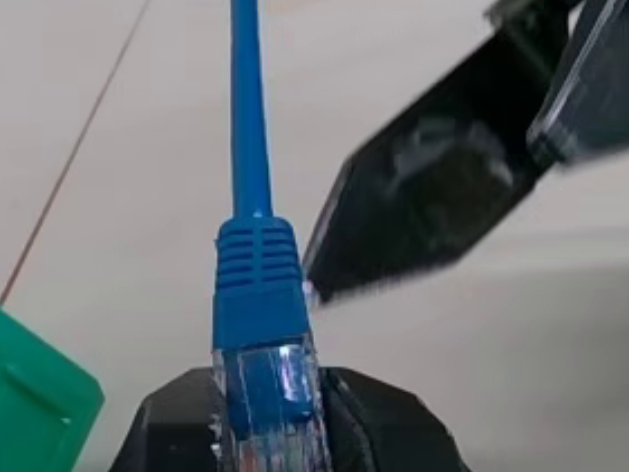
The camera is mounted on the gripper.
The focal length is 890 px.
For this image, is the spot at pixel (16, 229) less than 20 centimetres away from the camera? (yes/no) No
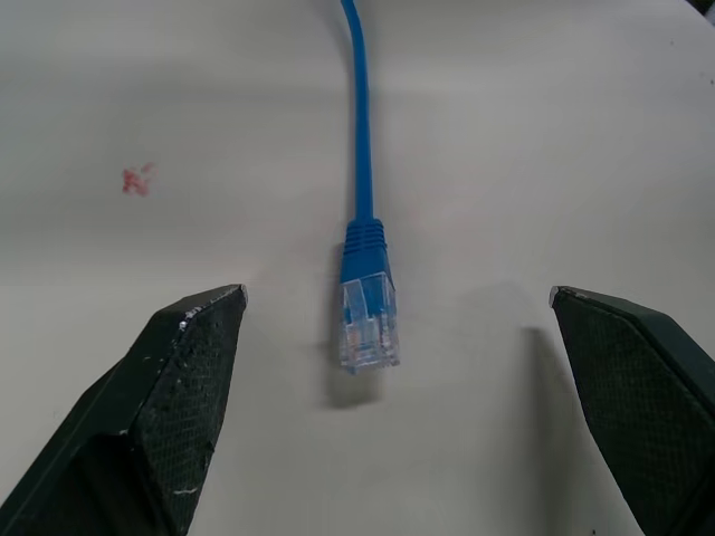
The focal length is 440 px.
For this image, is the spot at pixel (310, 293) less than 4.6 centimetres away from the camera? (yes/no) No
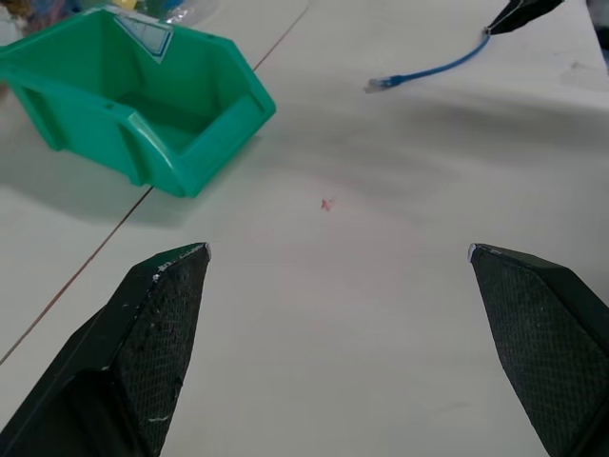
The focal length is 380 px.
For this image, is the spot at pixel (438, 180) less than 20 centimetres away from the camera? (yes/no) No
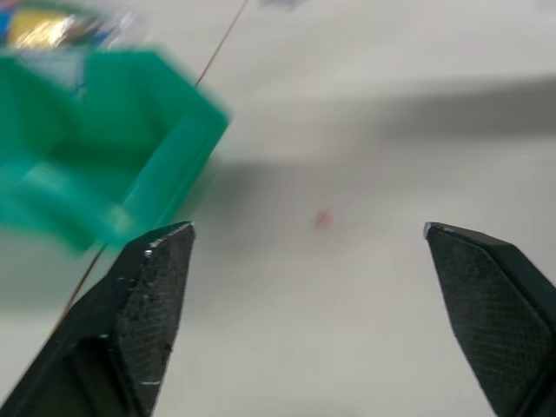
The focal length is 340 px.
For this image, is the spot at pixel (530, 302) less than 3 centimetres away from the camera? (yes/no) No
